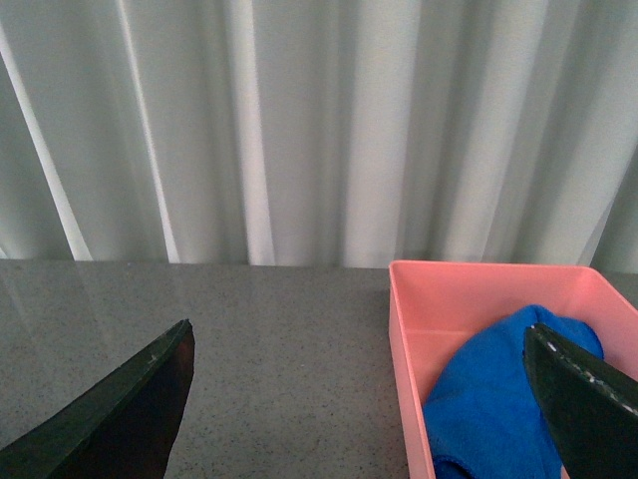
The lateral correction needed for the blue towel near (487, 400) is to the right.
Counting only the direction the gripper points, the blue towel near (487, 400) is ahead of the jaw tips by 17.2cm.
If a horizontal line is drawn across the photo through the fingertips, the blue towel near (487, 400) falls below it.
